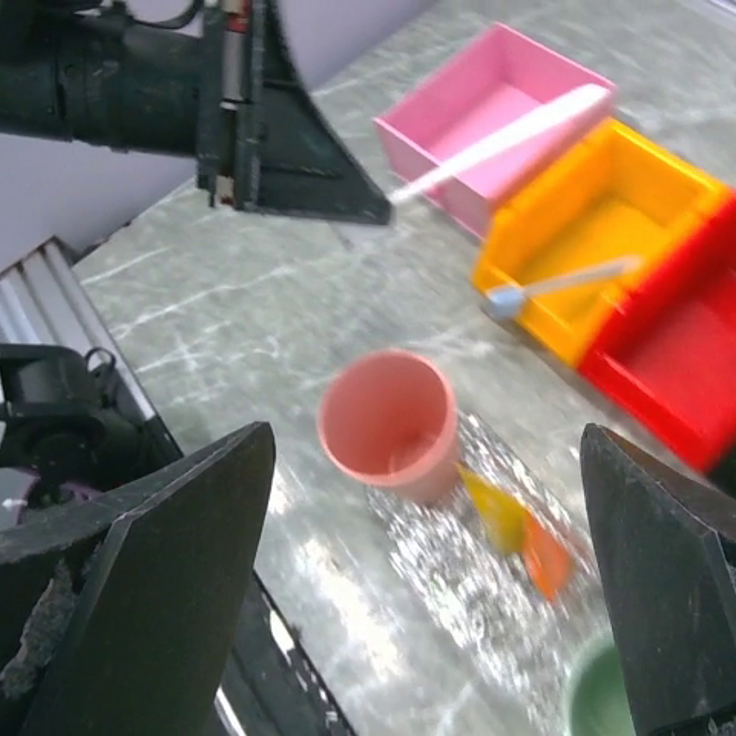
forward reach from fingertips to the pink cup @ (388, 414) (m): 0.18
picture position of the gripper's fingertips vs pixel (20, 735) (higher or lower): higher
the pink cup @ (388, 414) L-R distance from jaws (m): left 0.04
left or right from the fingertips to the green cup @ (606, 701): right
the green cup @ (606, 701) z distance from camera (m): 0.40
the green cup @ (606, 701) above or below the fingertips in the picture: below
